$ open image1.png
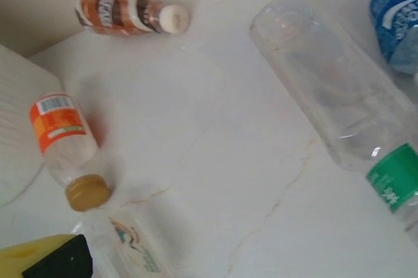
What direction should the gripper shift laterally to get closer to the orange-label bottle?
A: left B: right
A
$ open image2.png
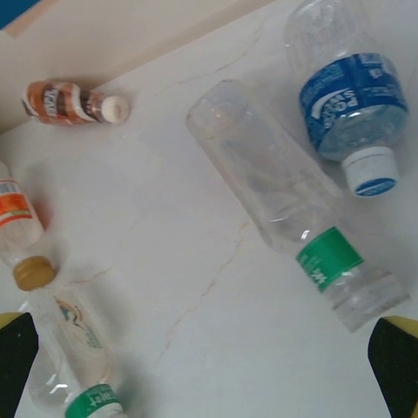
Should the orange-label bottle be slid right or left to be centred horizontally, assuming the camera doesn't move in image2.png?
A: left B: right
B
